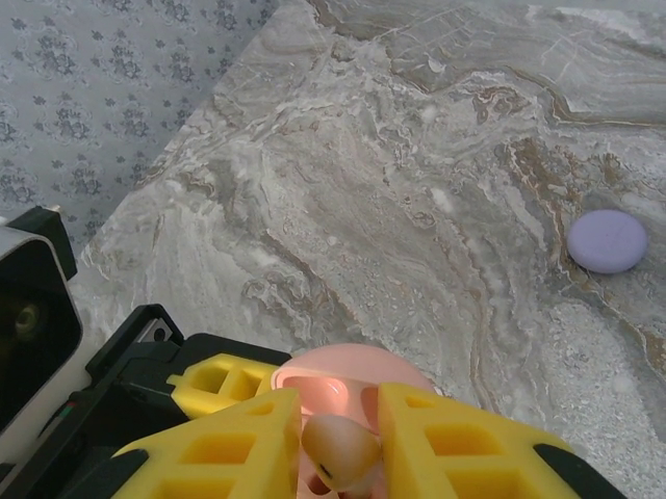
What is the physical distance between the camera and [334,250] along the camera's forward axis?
1.334 ft

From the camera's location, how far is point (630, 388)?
0.264 meters

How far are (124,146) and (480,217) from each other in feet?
1.764

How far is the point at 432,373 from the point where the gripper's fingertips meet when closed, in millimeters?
245

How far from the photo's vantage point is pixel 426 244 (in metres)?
0.368

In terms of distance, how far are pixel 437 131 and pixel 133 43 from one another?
1.480 ft

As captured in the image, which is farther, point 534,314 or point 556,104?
point 556,104

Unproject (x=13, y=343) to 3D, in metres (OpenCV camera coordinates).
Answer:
(-0.088, 0.026, 0.110)

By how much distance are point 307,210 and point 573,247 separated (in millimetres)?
255

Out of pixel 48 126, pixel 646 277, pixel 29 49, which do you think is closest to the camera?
pixel 646 277

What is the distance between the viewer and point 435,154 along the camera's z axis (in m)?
0.405

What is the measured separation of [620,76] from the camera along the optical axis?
35.6cm

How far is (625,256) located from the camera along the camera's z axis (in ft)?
0.924

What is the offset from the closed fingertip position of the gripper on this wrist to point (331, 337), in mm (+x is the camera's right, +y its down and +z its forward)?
(-4, 44, 273)

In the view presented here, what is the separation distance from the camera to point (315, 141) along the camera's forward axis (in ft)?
1.581

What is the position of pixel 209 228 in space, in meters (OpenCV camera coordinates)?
(-0.152, -0.025, 0.494)

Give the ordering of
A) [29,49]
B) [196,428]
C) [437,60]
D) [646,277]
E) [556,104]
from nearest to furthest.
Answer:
[196,428] < [646,277] < [556,104] < [437,60] < [29,49]

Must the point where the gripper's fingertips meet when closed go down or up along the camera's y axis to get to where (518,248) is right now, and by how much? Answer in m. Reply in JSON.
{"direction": "up", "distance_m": 0.036}

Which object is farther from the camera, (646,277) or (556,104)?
(556,104)

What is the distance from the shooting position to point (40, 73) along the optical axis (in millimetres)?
507

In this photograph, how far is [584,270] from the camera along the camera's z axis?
30.5 centimetres

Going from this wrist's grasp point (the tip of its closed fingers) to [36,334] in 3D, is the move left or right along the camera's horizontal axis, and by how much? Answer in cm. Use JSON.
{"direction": "left", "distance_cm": 8.7}

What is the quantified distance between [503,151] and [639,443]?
0.814 ft

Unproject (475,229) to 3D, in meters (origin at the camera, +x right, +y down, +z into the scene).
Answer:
(0.122, -0.017, 0.355)

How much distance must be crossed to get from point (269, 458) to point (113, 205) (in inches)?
26.89

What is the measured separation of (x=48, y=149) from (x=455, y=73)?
1.755ft

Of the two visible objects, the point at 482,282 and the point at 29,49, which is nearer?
the point at 482,282
